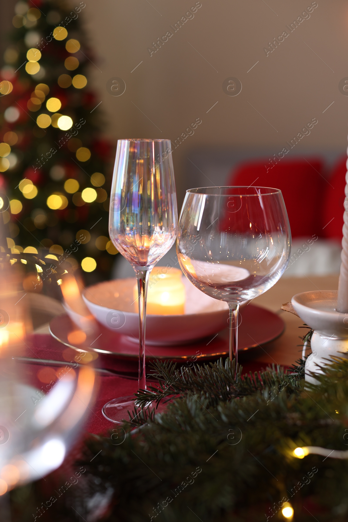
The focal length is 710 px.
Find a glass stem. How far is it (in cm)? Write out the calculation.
Position in the image: (142, 321)
Endpoints: (141, 389), (142, 267)
Span in pixels = sqrt((142 - 141)**2 + (389 - 267)**2) = 122 px
True span ~ 11.7 cm
Distance from the camera = focal length * true span / span in pixels = 710 * 11.7 / 122 = 68.1 cm
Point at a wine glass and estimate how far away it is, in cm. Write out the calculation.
Position in the image: (142, 227)
Endpoints: (119, 421), (148, 139)
Span in pixels = sqrt((148 - 119)**2 + (421 - 139)**2) = 283 px
True span ~ 26.9 cm
Distance from the camera = focal length * true span / span in pixels = 710 * 26.9 / 283 = 67.5 cm
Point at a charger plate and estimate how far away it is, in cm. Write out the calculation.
Position in the image: (204, 348)
Endpoints: (60, 342), (281, 333)
Span in pixels = sqrt((281 - 60)**2 + (342 - 333)**2) = 221 px
True span ~ 24.2 cm
Distance from the camera = focal length * true span / span in pixels = 710 * 24.2 / 221 = 77.7 cm
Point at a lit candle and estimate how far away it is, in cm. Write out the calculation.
Position in the image: (165, 292)
Endpoints: (165, 267), (165, 314)
Span in pixels = 314 - 267 = 47 px
True span ~ 5.5 cm
Distance from the camera = focal length * true span / span in pixels = 710 * 5.5 / 47 = 83.1 cm
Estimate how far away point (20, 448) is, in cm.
45.5
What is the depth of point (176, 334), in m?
0.757
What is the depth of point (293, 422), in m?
0.488
